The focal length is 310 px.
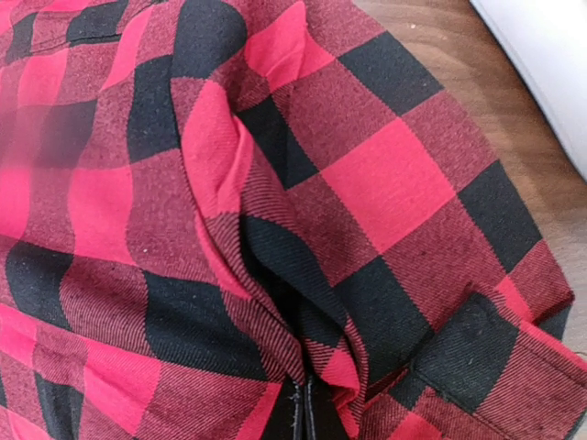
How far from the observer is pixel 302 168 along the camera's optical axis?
0.118 meters

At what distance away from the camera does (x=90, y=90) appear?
0.126 metres

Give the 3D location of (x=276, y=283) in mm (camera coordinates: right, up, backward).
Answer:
(-7, -21, -96)

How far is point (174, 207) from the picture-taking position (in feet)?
0.351

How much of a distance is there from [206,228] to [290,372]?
54 mm

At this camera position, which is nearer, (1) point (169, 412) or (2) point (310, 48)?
(1) point (169, 412)

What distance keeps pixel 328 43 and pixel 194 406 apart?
0.519ft

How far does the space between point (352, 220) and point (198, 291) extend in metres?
0.060

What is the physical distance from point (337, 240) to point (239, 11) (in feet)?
0.328

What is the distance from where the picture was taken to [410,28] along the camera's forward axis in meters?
0.126

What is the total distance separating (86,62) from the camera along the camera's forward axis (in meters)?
0.131

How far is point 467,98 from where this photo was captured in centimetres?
11.8

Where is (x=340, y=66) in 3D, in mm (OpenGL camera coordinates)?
(18, 64, -121)

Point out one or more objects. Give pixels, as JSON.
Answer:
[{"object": "cloth", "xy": [303, 211]}]

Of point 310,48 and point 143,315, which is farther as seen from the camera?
point 310,48

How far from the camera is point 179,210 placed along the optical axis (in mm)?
107

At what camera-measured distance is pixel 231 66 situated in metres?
0.104
